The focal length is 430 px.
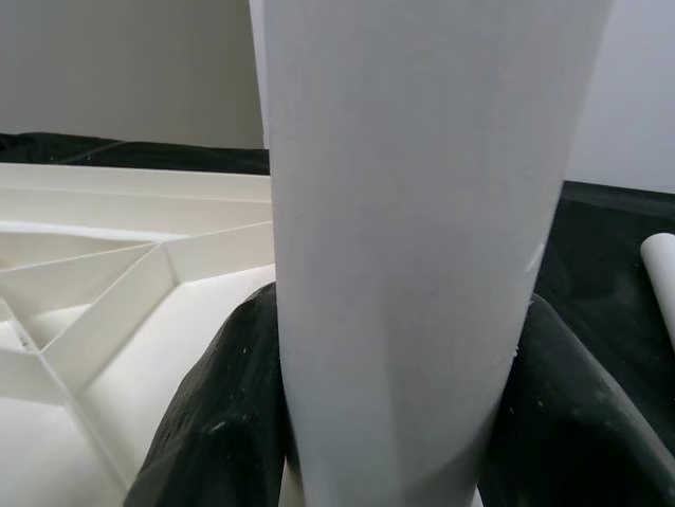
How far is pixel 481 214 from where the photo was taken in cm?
5.2

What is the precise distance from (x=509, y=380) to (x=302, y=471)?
0.035m

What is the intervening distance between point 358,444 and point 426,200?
3.6 cm

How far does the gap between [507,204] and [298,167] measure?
0.026 meters

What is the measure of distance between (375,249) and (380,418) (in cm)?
2.4

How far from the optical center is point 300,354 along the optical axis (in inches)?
2.38

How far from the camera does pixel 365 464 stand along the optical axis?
0.062 m

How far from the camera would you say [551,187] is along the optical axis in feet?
0.176

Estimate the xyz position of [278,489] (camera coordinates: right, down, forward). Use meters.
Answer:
(-0.009, 0.036, 0.065)

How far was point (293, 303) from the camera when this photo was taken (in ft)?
0.195

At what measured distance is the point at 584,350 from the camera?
61 mm

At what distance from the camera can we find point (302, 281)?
58 millimetres

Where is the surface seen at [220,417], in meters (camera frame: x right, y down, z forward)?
(-0.015, 0.021, 0.056)

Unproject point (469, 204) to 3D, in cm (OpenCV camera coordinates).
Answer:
(1.6, -0.6, 5.1)

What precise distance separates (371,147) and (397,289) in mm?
17

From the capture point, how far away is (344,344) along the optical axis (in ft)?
0.185

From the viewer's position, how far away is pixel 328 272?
55 mm
